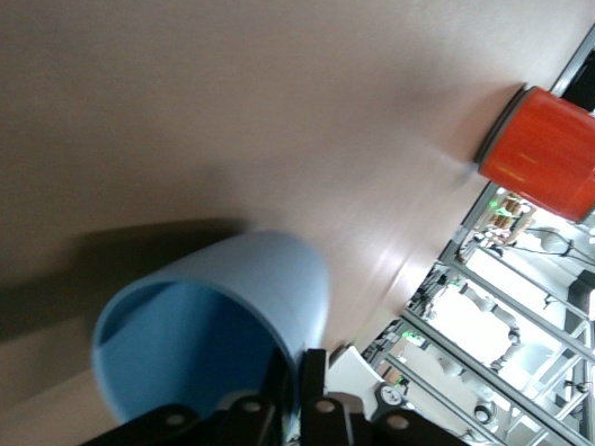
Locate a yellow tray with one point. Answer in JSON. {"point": null}
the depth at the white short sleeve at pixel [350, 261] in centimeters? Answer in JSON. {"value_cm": null}
Could you figure out which of the spot at [280, 15] and the cup at pixel [215, 318] is farther away? Answer in JSON. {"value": "cup at pixel [215, 318]"}
